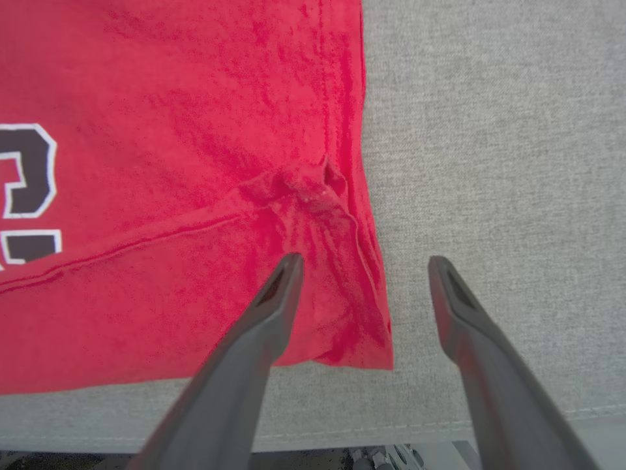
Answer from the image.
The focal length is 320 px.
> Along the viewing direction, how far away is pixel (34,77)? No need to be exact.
approximately 16 cm
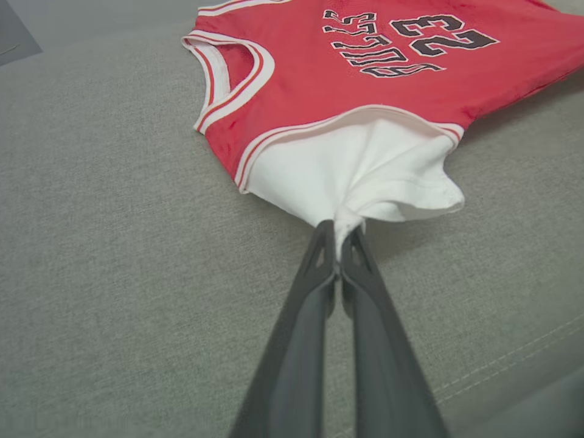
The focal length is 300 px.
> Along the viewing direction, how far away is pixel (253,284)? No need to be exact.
approximately 18 cm
